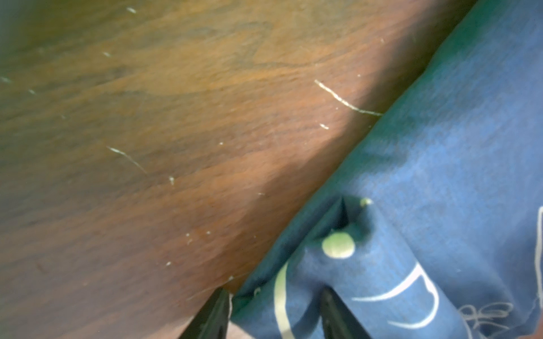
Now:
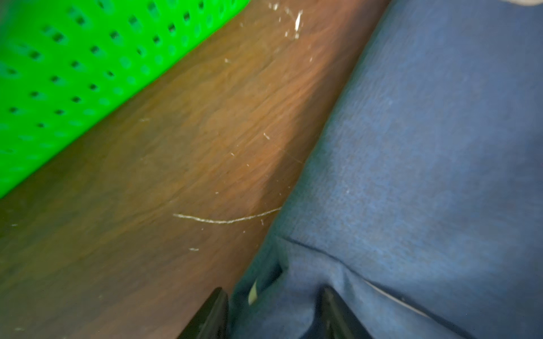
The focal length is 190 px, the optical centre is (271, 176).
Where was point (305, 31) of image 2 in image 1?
out of view
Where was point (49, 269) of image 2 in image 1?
[167, 91]
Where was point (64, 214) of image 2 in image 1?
[200, 29]
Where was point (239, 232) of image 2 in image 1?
[367, 125]
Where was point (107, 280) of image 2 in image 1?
[232, 128]
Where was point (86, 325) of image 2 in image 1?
[198, 171]
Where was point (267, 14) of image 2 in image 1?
out of view
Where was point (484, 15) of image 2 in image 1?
out of view
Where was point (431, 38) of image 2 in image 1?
out of view
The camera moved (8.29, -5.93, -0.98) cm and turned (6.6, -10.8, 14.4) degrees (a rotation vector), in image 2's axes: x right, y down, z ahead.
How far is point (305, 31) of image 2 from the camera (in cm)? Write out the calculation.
In image 1: out of view, so can't triangulate
Depth by eye ≈ 11.3 cm
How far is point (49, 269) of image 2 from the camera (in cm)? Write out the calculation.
In image 1: (167, 91)
Lens distortion: small
Corrected for the turn = (167, 91) rotated by (-6.6, 10.8, -14.4) degrees = (199, 142)
Parallax in x = 199 - 49 = 150 px
Pixels from centre = 199 - 271 = -72 px
Depth = (focal length · move right - pixels from centre · move ahead) / parallax = (190 · 8.29 - (-72) · (-0.98)) / 150 = (1575.1 - 70.56) / 150 = 1504.54 / 150 = 10.0 cm
